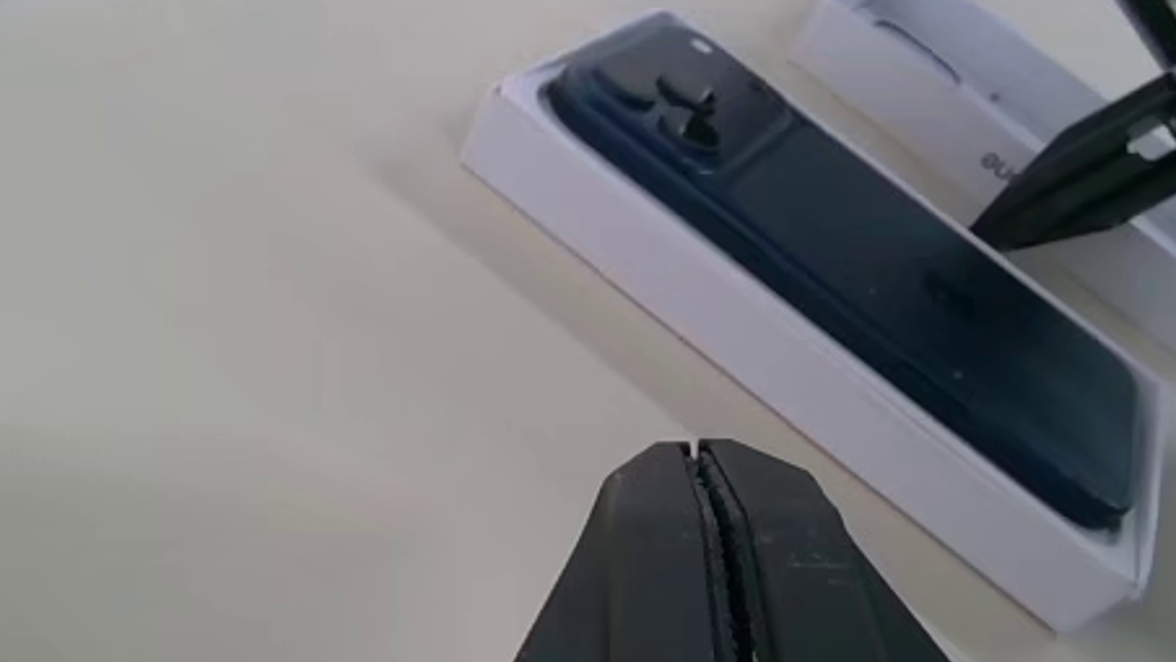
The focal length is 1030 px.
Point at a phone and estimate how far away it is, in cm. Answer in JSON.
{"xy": [803, 245], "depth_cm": 23.0}
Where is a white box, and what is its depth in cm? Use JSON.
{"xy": [1057, 569], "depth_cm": 21.8}
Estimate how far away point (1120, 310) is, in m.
0.34
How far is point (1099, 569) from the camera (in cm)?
21.4
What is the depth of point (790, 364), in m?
0.23
